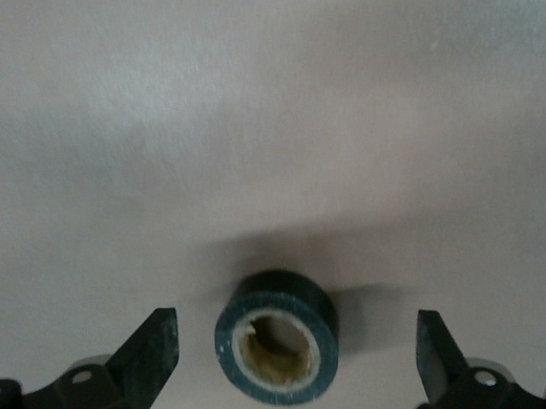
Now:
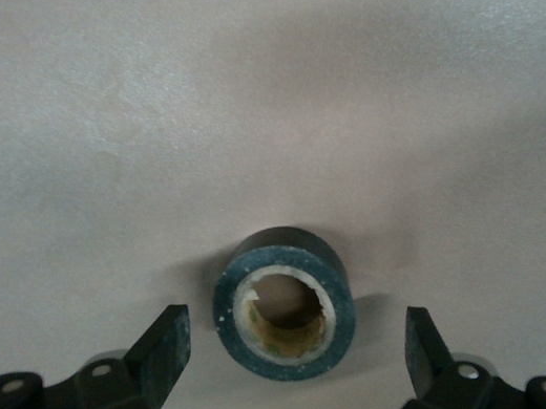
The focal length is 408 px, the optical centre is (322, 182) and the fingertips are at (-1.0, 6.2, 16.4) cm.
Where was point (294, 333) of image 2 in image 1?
[287, 361]
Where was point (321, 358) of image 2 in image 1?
[308, 388]
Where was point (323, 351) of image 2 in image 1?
[310, 383]
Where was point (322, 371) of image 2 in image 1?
[308, 399]
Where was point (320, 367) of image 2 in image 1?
[306, 396]
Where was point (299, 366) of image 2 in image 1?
[288, 394]
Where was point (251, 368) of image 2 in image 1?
[246, 392]
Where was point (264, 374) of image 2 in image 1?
[257, 398]
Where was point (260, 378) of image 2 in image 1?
[254, 399]
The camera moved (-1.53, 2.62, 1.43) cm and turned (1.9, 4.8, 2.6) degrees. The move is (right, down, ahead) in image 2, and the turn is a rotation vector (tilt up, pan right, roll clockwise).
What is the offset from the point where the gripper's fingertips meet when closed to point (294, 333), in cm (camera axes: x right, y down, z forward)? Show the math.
In image 1: (287, 361)
Lens distortion: small
Without the rotation = (287, 361) rotated by (-1.9, -4.8, -2.6) degrees = (260, 382)
Shift in y = 382 - 333 = 49 px
Pixels from centre = 382 - 182 = 200 px
Depth = (focal length · move down - pixels from centre · move ahead) / shift = (408 · 2.62 - 200 · 1.43) / 49 = (1068.96 - 286) / 49 = 782.96 / 49 = 16.0 cm
Right of the camera = (x - centre x) · depth / focal length = (294 - 322) · 16.0 / 408 = -1.1 cm
Down from the camera = (y - centre y) · depth / focal length = (333 - 182) · 16.0 / 408 = 5.9 cm
From the fingertips = (right, down, depth) - fingertips = (-1.1, 5.9, 16.0) - (-1.0, 6.2, 16.4) = (-0.1, -0.3, -0.4) cm
If I closed now, would that point be between the fingertips? yes
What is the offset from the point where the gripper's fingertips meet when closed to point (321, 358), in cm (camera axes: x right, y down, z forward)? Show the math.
In image 1: (308, 388)
Lens distortion: small
Without the rotation = (308, 388) rotated by (-1.9, -4.8, -2.6) degrees = (283, 408)
Shift in y = 408 - 358 = 50 px
Pixels from centre = 408 - 182 = 226 px
Depth = (focal length · move down - pixels from centre · move ahead) / shift = (408 · 2.62 - 226 · 1.43) / 50 = (1068.96 - 323.18) / 50 = 745.78 / 50 = 14.9 cm
Right of the camera = (x - centre x) · depth / focal length = (321 - 322) · 14.9 / 408 = 0.0 cm
Down from the camera = (y - centre y) · depth / focal length = (358 - 182) · 14.9 / 408 = 6.4 cm
From the fingertips = (right, down, depth) - fingertips = (0.0, 6.4, 14.9) - (-1.0, 6.2, 16.4) = (1.0, 0.2, -1.5) cm
If I closed now, would that point be between the fingertips? yes
